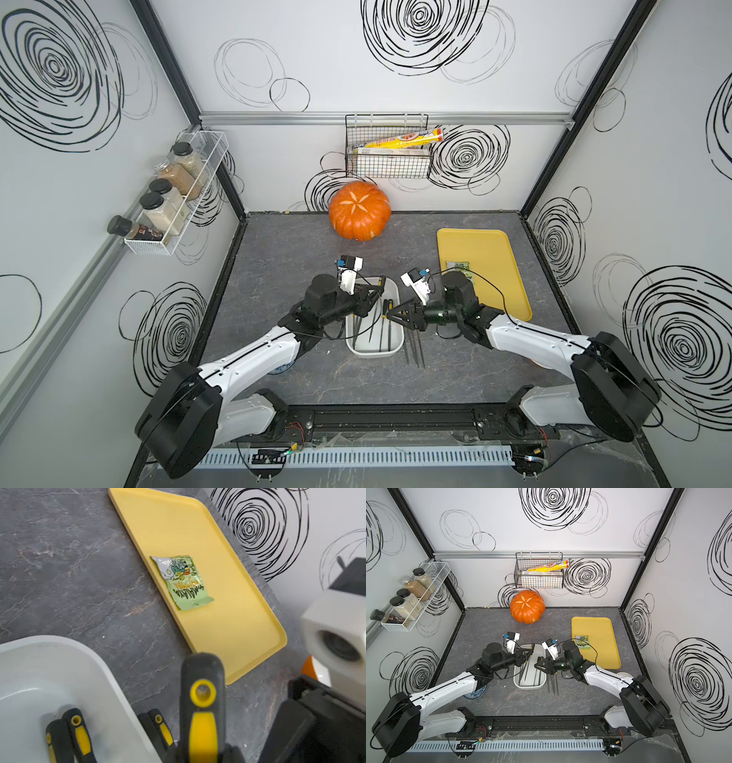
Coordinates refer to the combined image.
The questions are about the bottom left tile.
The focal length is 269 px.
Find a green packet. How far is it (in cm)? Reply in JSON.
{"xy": [186, 582], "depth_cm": 45.8}
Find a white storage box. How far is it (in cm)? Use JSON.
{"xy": [6, 675], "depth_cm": 20.9}
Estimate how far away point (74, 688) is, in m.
0.243
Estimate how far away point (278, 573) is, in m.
0.739
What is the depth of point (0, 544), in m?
0.297
